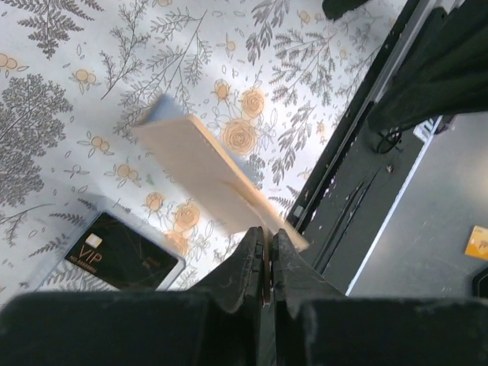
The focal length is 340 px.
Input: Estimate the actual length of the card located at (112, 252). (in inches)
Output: That's around 3.3 in.
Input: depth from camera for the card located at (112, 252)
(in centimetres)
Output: Roughly 30.4 cm.
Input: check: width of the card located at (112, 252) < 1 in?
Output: no
